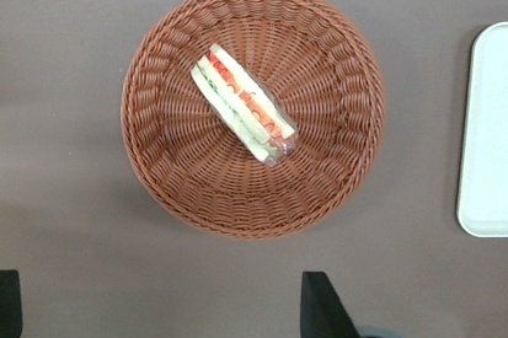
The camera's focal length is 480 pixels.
Q1. Would it be wrong to call the round reddish-brown wicker basket at (160, 175) the larger one compared with the sandwich?
A1. no

Q2. If the arm's fingers were set just wide enough for the sandwich, would they be too wide for the round reddish-brown wicker basket at (160, 175)?
A2. no

Q3. Suppose the image were accidentally flipped top-to-bottom. On which side of centre would the round reddish-brown wicker basket at (160, 175) then be, right or left?
A3. left

Q4. If the goal is to get the round reddish-brown wicker basket at (160, 175) nearer the photo's vertical midline, should I tap its right or left side?
A4. left

